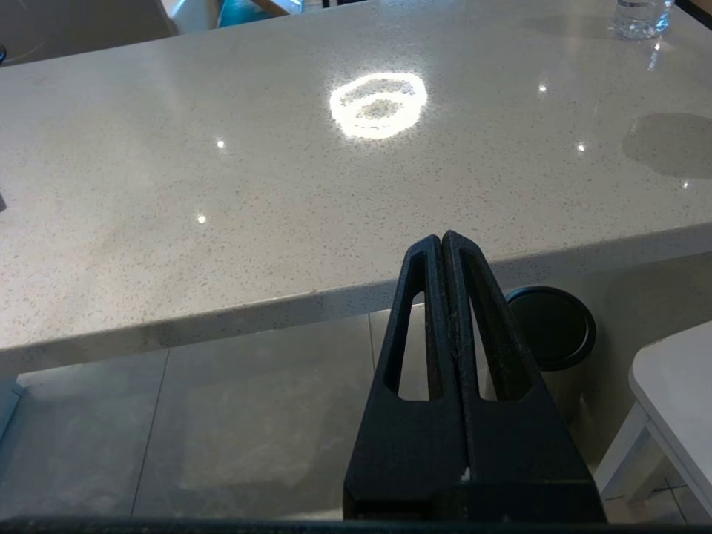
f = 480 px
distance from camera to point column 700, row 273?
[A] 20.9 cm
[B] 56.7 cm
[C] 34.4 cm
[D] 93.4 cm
B
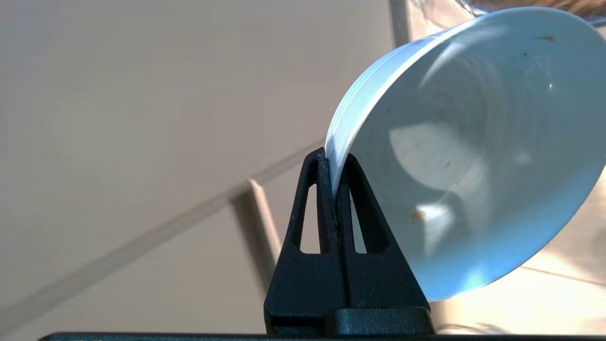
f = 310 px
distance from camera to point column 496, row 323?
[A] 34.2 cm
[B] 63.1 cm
B
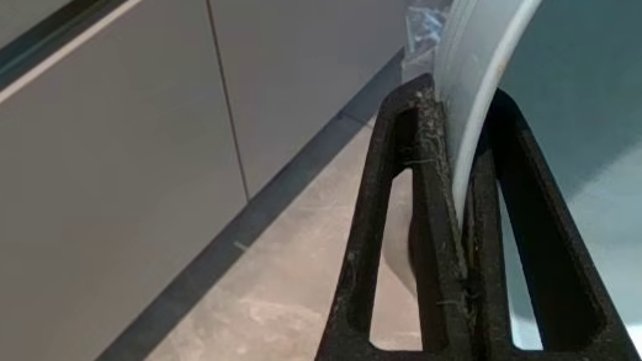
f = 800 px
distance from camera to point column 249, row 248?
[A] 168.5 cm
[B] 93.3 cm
B
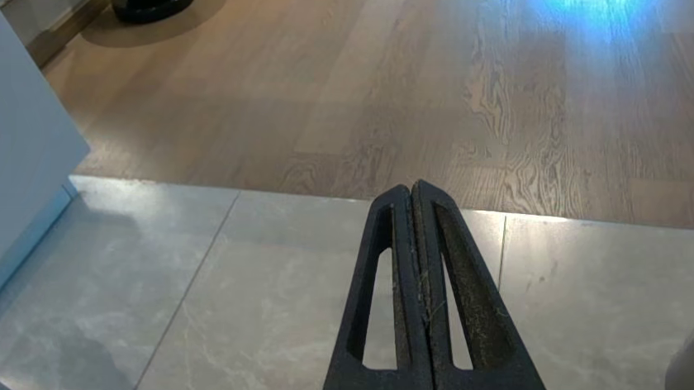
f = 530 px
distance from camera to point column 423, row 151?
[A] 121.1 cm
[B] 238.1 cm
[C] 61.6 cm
A
